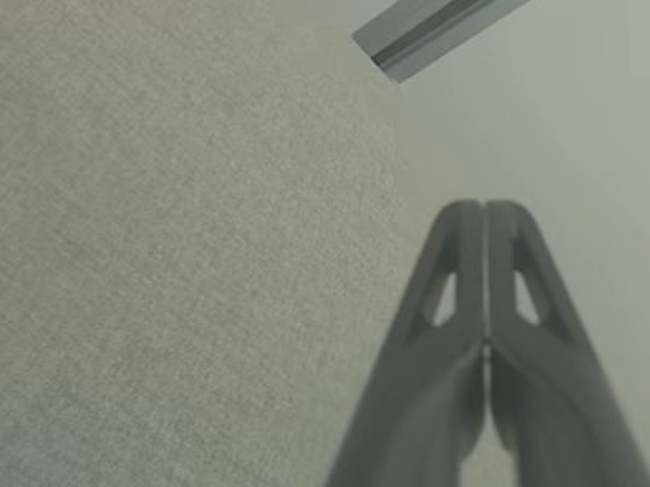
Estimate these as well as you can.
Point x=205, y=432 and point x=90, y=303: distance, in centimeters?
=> roughly 4.7 cm
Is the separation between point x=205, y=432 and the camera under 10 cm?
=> no
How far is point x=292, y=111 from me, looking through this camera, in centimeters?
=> roughly 34.0 cm
